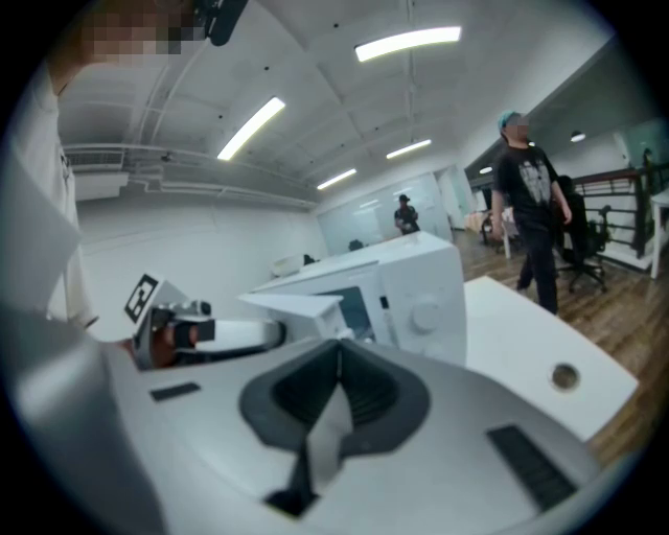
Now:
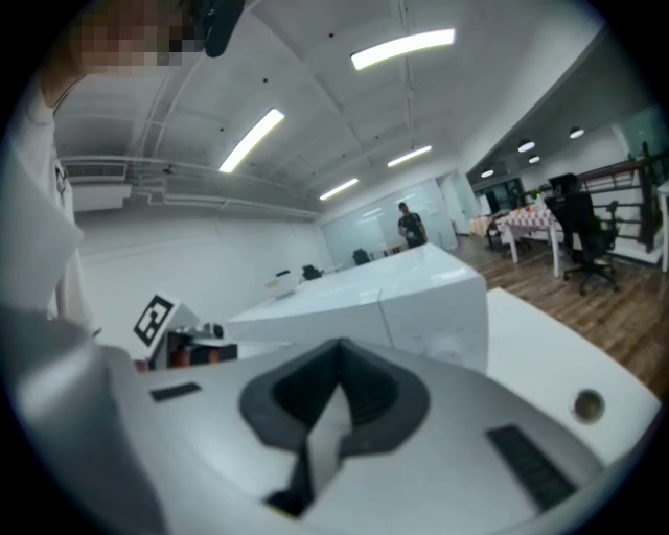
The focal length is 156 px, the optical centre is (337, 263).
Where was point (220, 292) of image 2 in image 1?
[216, 280]
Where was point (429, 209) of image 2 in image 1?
[425, 202]
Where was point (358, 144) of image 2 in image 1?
[357, 135]
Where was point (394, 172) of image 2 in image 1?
[393, 165]
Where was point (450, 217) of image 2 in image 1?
[446, 211]
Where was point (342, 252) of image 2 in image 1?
[338, 242]
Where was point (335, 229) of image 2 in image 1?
[331, 219]
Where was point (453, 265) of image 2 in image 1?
[435, 243]
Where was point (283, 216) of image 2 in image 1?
[280, 205]
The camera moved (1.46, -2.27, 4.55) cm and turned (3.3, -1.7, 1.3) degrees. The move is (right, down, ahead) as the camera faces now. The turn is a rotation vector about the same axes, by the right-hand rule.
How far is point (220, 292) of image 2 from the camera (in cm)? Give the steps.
Match in image 1: (216, 280)
Lens distortion: too large to triangulate
Estimated depth: about 249.4 cm
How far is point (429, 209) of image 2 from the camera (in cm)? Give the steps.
Match in image 1: (425, 202)
Lens distortion: too large to triangulate
Estimated depth: about 439.7 cm
